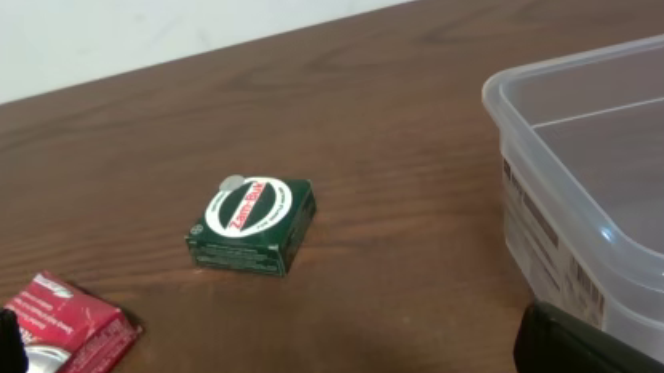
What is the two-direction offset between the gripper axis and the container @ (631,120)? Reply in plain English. Go 20.5 cm right and 3.8 cm down.
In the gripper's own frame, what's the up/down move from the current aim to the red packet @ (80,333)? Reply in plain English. Roughly 13.3 cm down.
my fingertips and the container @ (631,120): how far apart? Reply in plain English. I estimate 28.1 cm.
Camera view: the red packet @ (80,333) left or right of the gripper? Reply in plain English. left
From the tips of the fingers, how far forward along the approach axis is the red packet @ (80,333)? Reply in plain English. Something like 12.8 cm.
